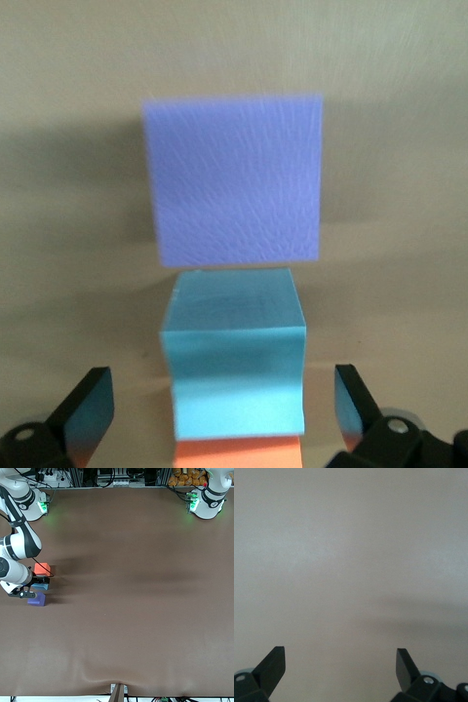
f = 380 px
### Distance between end-effector fingertips and the blue block at pixel x=234, y=355 in m?
0.015

